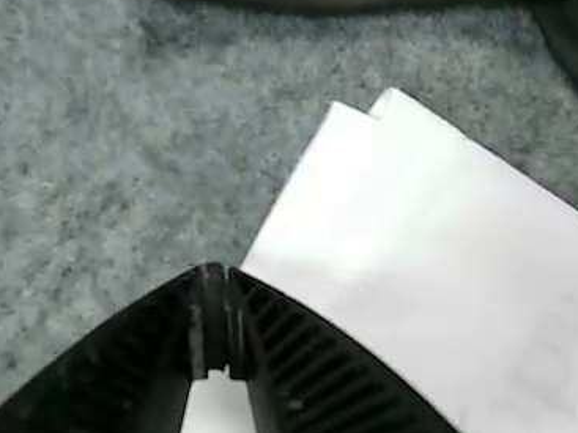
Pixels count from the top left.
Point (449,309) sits 156 mm from the camera.
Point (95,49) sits 142 mm from the camera.
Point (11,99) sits 140 mm from the camera.
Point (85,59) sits 142 mm from the camera.
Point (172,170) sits 146 mm from the camera.
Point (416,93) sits 156 mm from the camera.
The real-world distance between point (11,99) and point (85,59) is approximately 17 mm.
